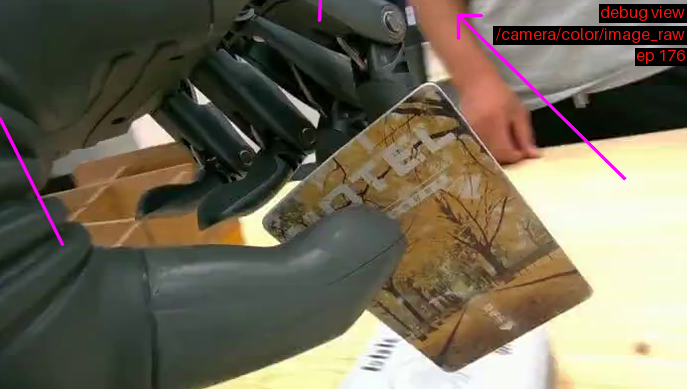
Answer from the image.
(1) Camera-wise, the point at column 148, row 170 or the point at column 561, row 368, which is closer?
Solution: point at column 561, row 368
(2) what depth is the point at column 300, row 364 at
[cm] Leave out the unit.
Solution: 28.1
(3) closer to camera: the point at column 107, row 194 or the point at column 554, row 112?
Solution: point at column 107, row 194
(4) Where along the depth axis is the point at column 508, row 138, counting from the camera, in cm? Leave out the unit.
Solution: 48.2
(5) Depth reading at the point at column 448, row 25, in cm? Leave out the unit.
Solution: 51.1
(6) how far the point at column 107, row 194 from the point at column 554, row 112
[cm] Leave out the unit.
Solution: 49.2
